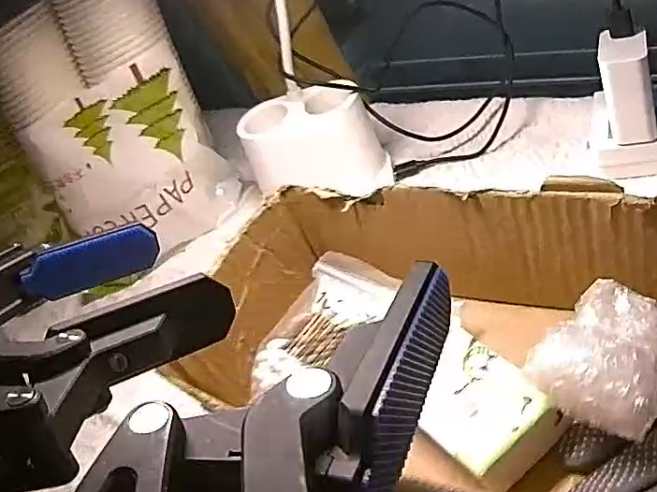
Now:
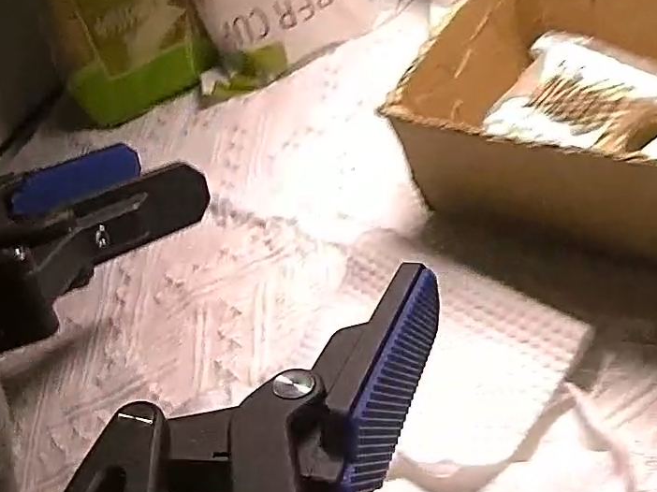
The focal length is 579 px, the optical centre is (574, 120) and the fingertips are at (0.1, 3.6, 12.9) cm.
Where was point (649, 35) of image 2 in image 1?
[412, 253]
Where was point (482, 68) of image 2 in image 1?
[263, 299]
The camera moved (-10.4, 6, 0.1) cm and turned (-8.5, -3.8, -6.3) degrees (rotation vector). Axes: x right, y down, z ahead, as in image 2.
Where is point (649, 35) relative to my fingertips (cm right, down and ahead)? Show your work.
Match in image 1: (412, 253)
Lens distortion: small
Corrected for the turn = (412, 253) rotated by (8.5, 3.8, 6.3) degrees = (447, 148)
Shift in x = 447 - 649 = -202 px
Pixels from centre = 447 - 574 = -127 px
Depth = (focal length * move right - pixels from centre * move ahead) / shift = (579 * (-10.4) - (-127) * 0.1) / (-202) = (-6021.6 - (-12.7)) / (-202) = -6008.9 / (-202) = 29.7 cm
Right of the camera = (x - centre x) * depth / focal length = (649 - 574) * 29.7 / 579 = 3.8 cm
Down from the camera = (y - centre y) * depth / focal length = (35 - 120) * 29.7 / 579 = -4.4 cm
From the fingertips = (right, down, depth) - fingertips = (3.8, -4.4, 29.7) - (0.1, 3.6, 12.9) = (3.7, -8.0, 16.8) cm
Between the fingers? no
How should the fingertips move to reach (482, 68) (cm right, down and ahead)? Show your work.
Match in image 1: (263, 299)
Lens distortion: too large to triangulate
Estimated depth ≈ 28.0 cm
Right of the camera = (x - centre x) * depth / focal length = (482 - 574) * 28.0 / 579 = -4.4 cm
Down from the camera = (y - centre y) * depth / focal length = (68 - 120) * 28.0 / 579 = -2.5 cm
From the fingertips = (right, down, depth) - fingertips = (-4.4, -2.5, 28.0) - (0.1, 3.6, 12.9) = (-4.5, -6.1, 15.1) cm
Between the fingers? no
